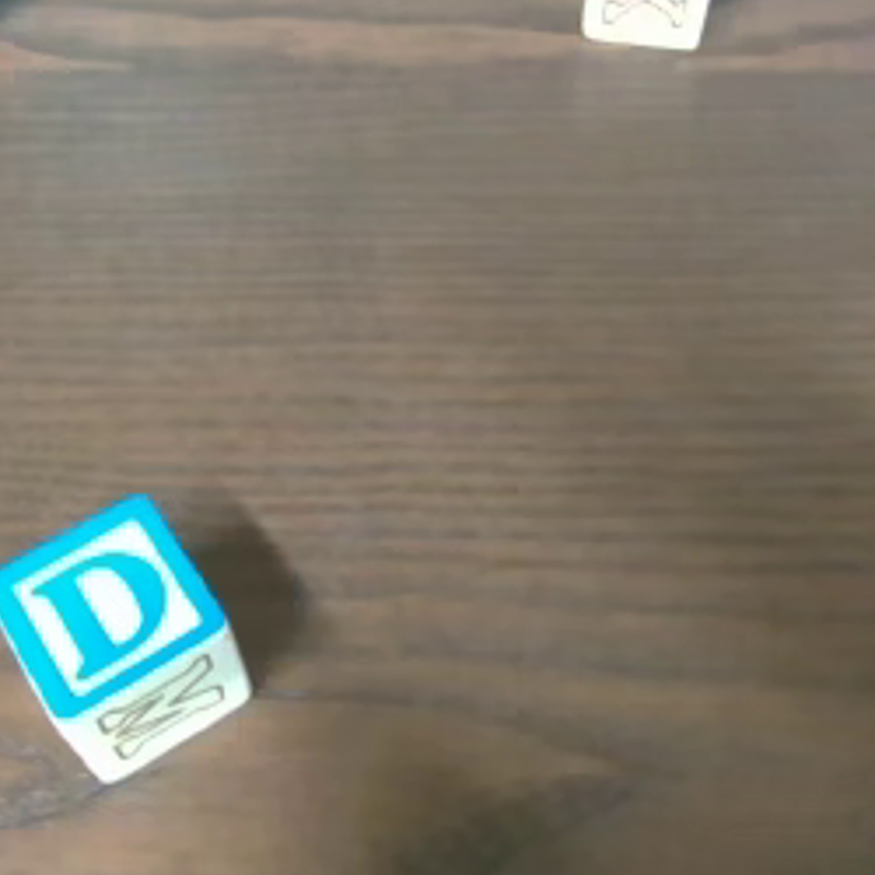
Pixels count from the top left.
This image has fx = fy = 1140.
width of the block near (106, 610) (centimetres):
3.0
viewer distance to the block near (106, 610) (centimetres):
17.7
